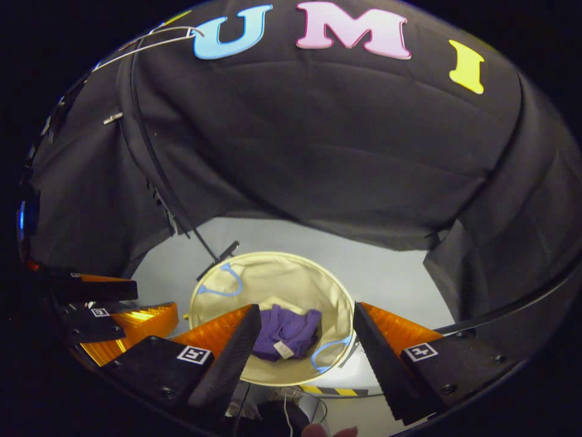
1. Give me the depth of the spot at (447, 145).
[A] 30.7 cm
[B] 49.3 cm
B
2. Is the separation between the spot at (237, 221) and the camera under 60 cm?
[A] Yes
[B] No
B
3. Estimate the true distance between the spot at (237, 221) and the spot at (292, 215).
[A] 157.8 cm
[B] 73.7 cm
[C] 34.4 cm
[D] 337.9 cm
C
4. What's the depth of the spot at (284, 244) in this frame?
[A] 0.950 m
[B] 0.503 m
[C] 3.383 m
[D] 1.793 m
A
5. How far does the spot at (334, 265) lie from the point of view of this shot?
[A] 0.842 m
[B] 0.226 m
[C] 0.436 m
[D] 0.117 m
A
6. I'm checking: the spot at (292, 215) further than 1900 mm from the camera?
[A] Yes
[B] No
B
